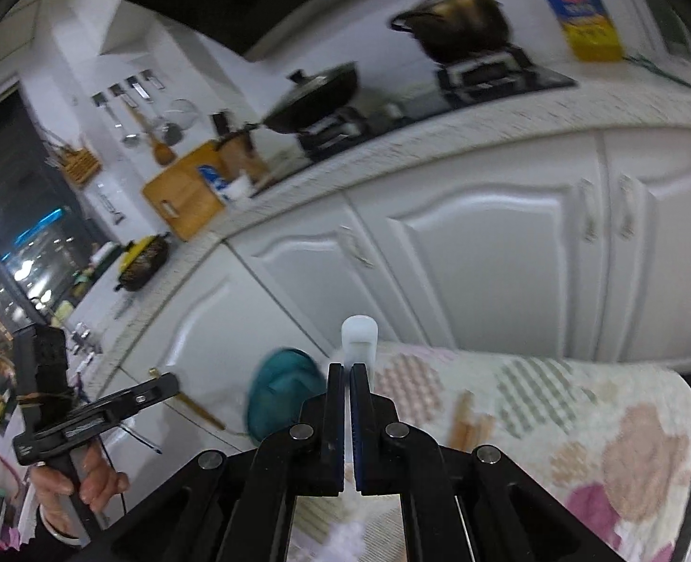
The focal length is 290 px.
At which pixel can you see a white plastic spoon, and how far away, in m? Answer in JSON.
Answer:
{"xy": [359, 341], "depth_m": 0.119}

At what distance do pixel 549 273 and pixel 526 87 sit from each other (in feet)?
1.070

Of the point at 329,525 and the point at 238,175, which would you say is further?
the point at 238,175

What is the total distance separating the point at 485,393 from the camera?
311 millimetres

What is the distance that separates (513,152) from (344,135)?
1.533 feet

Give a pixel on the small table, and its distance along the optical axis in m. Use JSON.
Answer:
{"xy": [575, 413], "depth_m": 0.222}

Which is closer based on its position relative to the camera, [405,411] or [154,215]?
[405,411]

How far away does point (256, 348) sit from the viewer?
86.5 cm

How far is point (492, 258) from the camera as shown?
0.479 metres

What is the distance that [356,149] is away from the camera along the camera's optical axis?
18.93 inches

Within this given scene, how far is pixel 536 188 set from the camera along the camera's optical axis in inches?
13.84

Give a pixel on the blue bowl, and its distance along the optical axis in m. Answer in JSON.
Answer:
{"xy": [285, 396], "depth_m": 0.360}

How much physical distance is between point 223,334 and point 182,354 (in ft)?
0.464

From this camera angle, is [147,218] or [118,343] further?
[147,218]

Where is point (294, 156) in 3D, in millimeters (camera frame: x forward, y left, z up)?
(1173, 216, 539)

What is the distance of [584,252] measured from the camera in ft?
1.215

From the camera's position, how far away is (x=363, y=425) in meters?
0.085

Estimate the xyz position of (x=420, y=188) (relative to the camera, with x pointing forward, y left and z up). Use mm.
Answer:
(449, -122, 151)

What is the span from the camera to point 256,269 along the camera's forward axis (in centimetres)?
85.9

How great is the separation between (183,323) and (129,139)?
0.764 m
